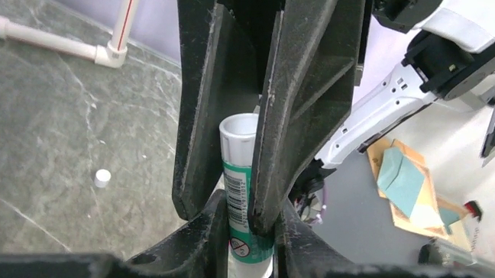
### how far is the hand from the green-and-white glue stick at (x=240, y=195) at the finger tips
3.3 cm

